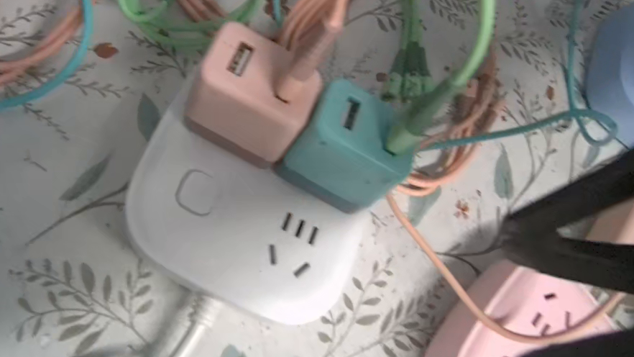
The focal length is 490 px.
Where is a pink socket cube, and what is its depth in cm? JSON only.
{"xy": [236, 111], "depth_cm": 16.9}
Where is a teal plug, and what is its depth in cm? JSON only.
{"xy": [341, 165], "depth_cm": 17.9}
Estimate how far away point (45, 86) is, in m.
0.199
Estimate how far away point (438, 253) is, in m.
0.261
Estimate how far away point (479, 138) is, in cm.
27.4
